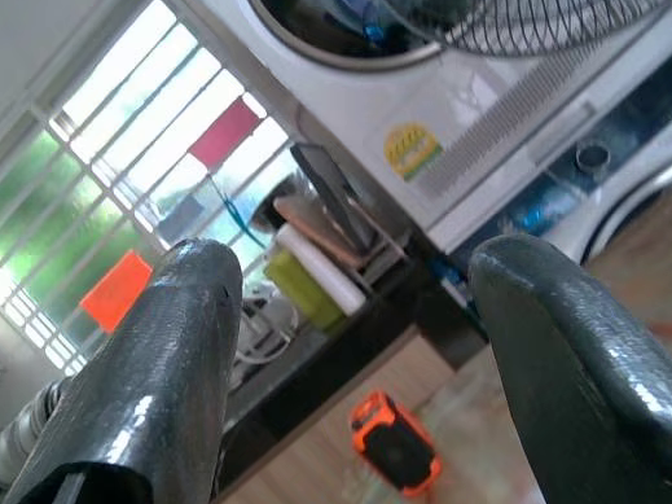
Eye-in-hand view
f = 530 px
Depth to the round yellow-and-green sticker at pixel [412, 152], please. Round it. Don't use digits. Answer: Eighty-seven centimetres
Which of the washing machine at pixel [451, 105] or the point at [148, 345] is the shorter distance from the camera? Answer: The point at [148, 345]
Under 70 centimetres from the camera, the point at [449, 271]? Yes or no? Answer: No
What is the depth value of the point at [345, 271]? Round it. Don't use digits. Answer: One hundred seven centimetres
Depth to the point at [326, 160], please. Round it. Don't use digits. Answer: One hundred nineteen centimetres
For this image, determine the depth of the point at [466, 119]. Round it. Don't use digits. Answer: Eighty-five centimetres
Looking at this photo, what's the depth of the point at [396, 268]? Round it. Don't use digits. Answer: One hundred six centimetres
